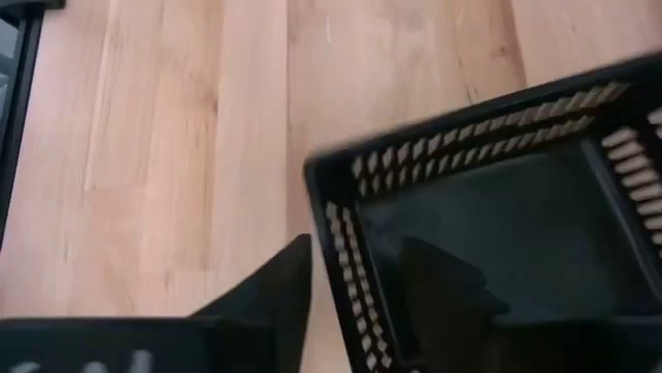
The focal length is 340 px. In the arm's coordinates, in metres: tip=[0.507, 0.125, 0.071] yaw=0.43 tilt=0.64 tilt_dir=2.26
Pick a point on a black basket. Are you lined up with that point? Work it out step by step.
Black basket: at (515, 180)
Spot straight below the gripper: (374, 256)
Error right in the picture ~ 0.071 m
Error up in the picture ~ 0.036 m
Picture right, in the arm's axes = (cos(yaw), sin(yaw)) = (cos(0.43), sin(0.43)) = (0.909, 0.417)
Picture up, in the arm's axes = (-sin(yaw), cos(yaw)) = (-0.417, 0.909)
Move = error right * picture right + error up * picture up = 0.071 * (0.909, 0.417) + 0.036 * (-0.417, 0.909) = (0.050, 0.062) m
Goal = tip + move = (0.507, 0.125) + (0.050, 0.062) = (0.557, 0.187) m
Length of the move = sqrt(0.050**2 + 0.062**2) = 0.080 m
Lined up (within 0.02 m)? 0.080 >= 0.02, so no
